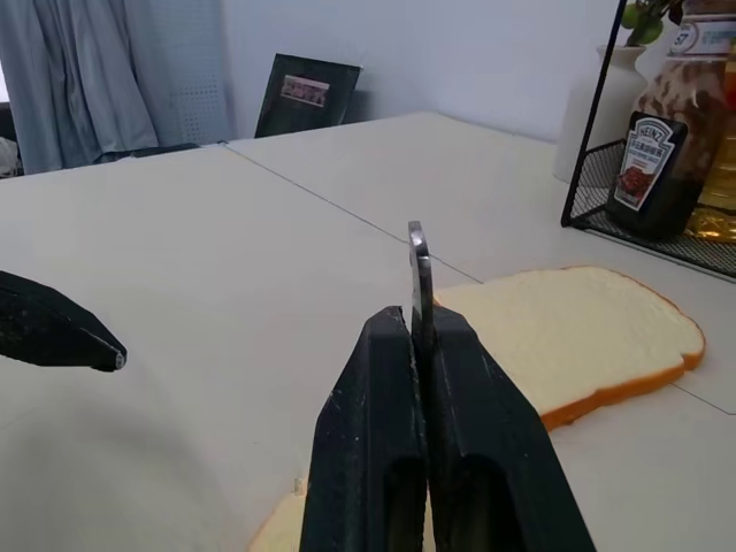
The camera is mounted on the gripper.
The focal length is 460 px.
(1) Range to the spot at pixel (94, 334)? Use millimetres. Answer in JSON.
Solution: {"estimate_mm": 144}
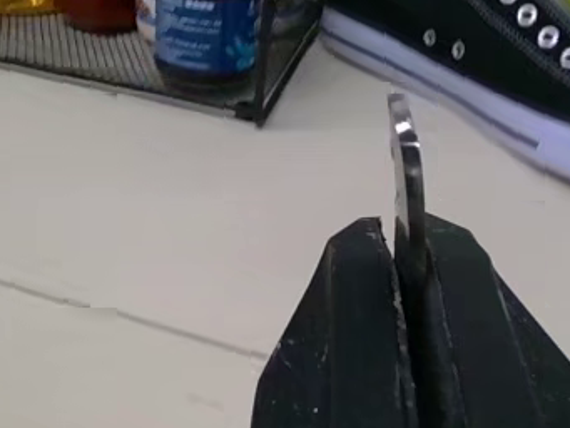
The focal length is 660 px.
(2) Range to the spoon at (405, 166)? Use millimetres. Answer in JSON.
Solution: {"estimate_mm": 76}
